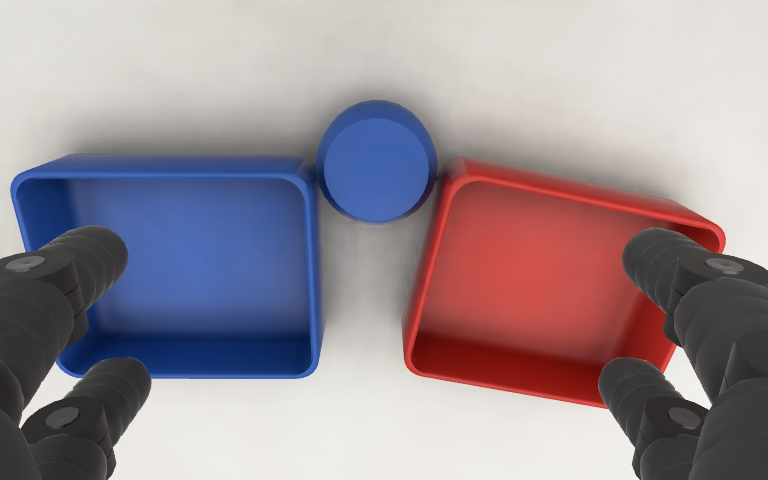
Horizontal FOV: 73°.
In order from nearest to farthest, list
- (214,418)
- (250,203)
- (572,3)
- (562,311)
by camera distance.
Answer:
(572,3), (250,203), (562,311), (214,418)

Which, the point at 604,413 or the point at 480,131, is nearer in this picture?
the point at 480,131

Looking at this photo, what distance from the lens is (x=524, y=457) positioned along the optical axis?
0.921 ft

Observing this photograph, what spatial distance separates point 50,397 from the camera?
265 mm

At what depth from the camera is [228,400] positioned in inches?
10.47

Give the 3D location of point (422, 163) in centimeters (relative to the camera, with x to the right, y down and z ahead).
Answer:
(1.5, -2.9, 19.7)

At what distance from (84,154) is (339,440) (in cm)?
18.4

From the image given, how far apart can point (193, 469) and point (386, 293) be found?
15.0 centimetres

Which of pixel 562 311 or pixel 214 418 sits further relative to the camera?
pixel 214 418

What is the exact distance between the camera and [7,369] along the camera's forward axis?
0.251 feet

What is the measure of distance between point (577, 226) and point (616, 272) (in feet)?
0.10

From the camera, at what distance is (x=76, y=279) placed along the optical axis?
10.5 centimetres

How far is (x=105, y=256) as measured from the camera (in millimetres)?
117

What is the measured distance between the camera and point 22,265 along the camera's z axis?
0.10 m

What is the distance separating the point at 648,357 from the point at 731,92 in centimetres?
11.6

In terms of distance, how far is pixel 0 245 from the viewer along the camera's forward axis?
234mm

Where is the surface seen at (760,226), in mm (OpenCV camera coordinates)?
(169, -6, 233)

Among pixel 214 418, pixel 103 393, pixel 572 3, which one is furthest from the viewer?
pixel 214 418

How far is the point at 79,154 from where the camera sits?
0.21 meters

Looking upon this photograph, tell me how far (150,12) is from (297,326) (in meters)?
0.14

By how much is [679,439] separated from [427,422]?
17.6 cm

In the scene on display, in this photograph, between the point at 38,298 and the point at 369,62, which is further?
the point at 369,62

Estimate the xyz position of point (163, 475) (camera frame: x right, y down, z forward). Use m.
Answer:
(-0.120, 0.129, 0.284)
